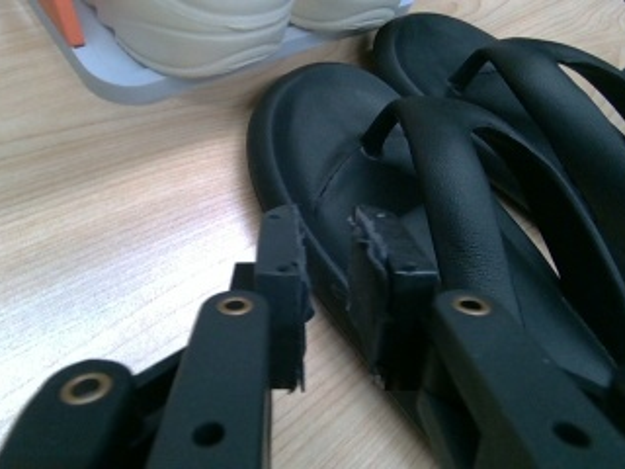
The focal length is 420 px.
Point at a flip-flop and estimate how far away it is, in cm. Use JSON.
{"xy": [313, 170], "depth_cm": 19.4}
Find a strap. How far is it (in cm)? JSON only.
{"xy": [442, 122], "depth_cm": 17.3}
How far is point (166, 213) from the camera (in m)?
0.183
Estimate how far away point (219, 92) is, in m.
0.223
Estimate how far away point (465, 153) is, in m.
0.165
